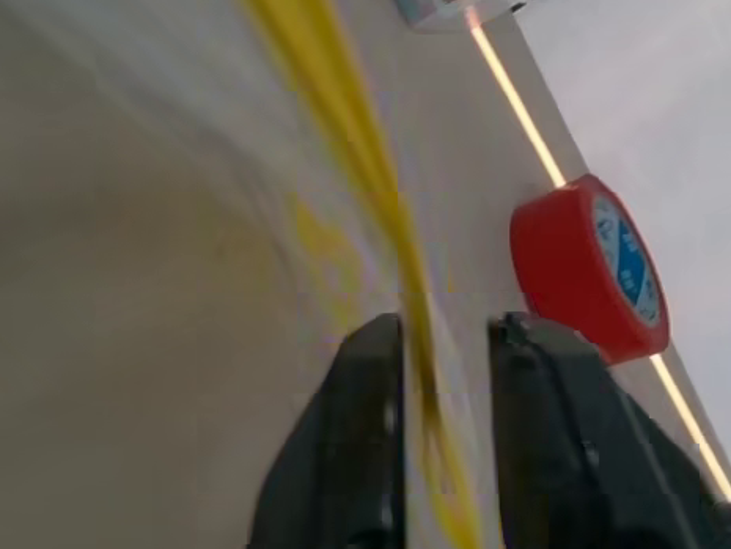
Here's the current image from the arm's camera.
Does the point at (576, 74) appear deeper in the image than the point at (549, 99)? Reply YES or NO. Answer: YES.
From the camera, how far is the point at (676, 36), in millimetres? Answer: 652 mm.
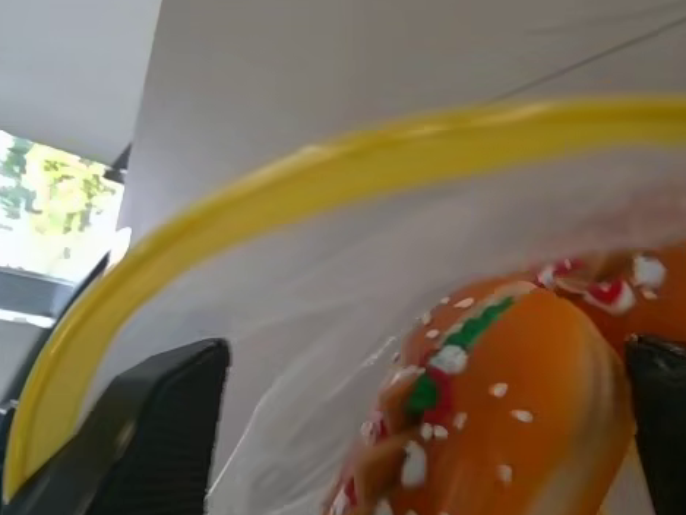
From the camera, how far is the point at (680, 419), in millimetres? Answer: 76 mm.
